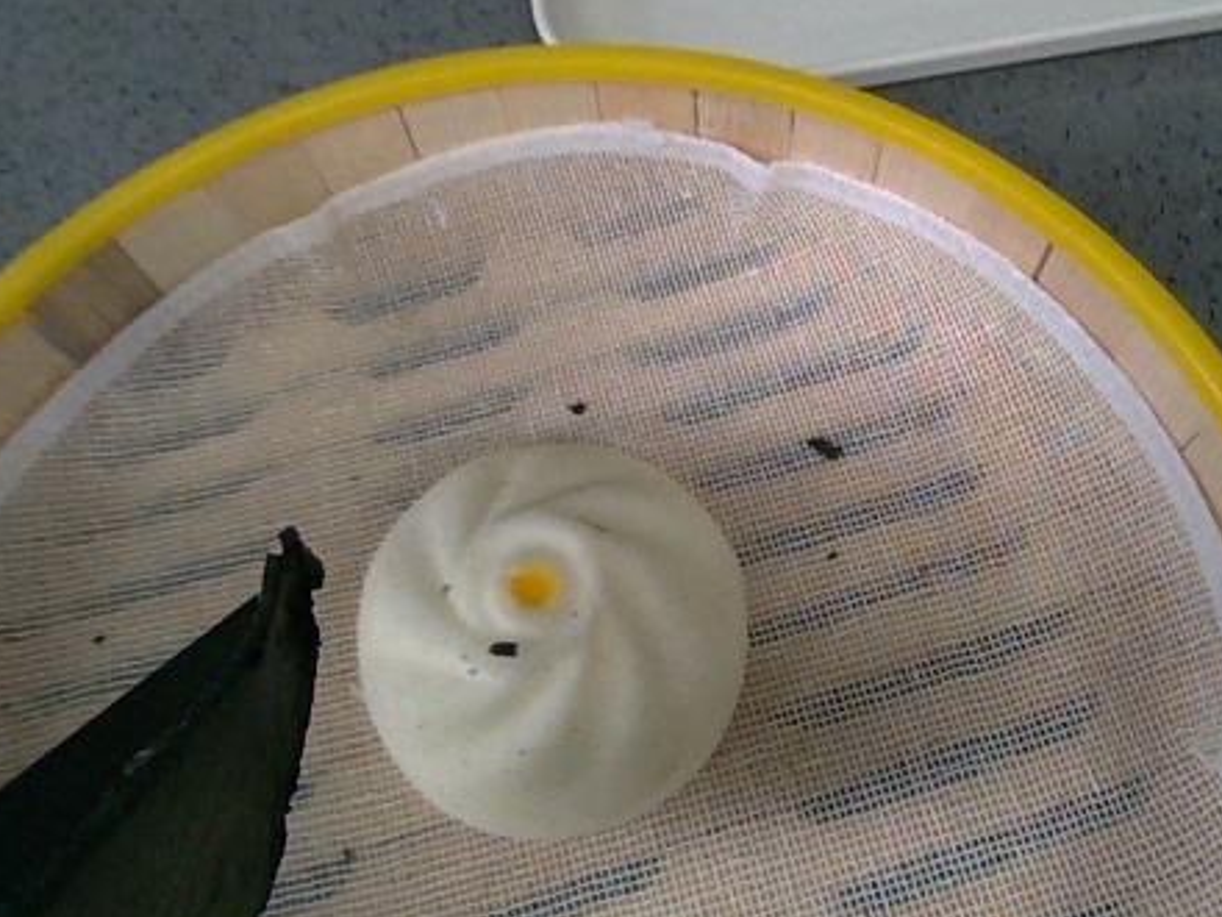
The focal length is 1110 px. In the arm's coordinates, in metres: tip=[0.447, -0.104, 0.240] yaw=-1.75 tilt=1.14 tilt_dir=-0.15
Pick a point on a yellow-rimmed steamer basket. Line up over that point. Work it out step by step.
Yellow-rimmed steamer basket: pixel (940, 910)
Going straight down, the gripper lands at: (752, 828)
Offset right in the picture ≈ 0.026 m
Offset up in the picture ≈ -0.011 m
Picture right, in the arm's axes = (cos(yaw), sin(yaw)) = (cos(-1.75), sin(-1.75)) = (-0.178, -0.984)
Picture up, in the arm's axes = (-sin(yaw), cos(yaw)) = (0.984, -0.178)
Move = offset right × picture right + offset up × picture up = 0.026 × (-0.178, -0.984) + (-0.011) × (0.984, -0.178) = (-0.015, -0.024) m
Target = tip + move = (0.447, -0.104) + (-0.015, -0.024) = (0.432, -0.128) m
Length of the move = √((-0.015)² + (-0.024)²) = 0.028 m
Lined up already (within 0.02 m)? 0.028 ≥ 0.02, so no
